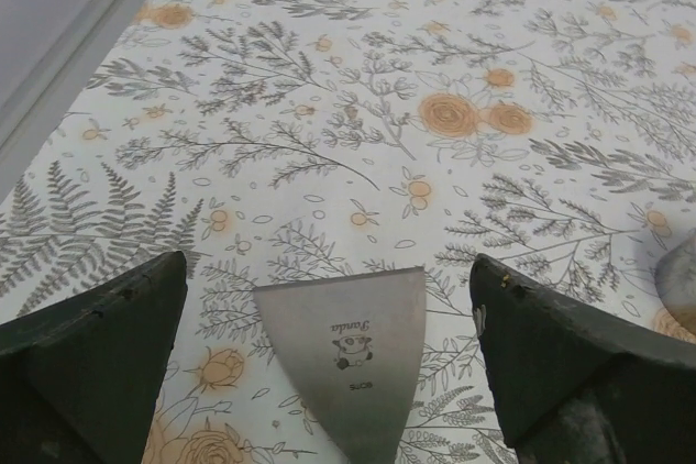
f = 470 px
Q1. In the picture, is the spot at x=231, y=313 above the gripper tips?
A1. No.

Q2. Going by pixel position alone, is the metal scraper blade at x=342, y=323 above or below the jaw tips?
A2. In the image, the metal scraper blade at x=342, y=323 is below the jaw tips.

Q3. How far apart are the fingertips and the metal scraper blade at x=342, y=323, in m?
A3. Around 0.09 metres, I'd say.

